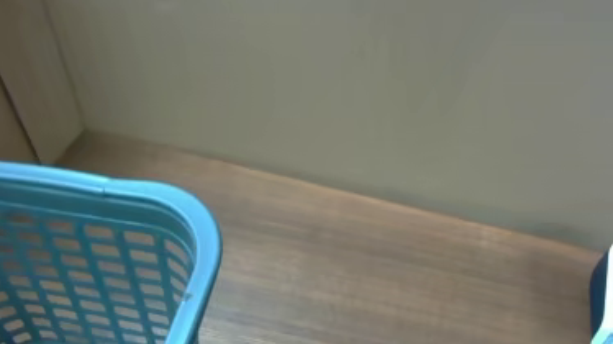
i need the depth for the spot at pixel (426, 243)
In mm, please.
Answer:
733 millimeters.
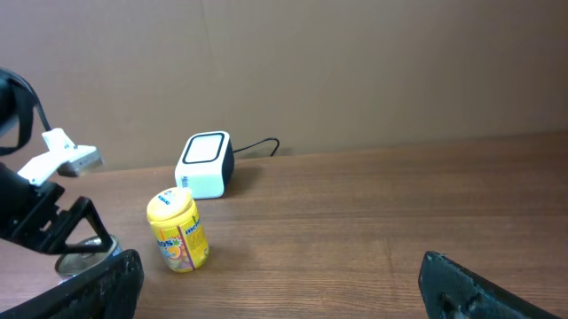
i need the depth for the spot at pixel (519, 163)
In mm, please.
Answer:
471 millimeters.
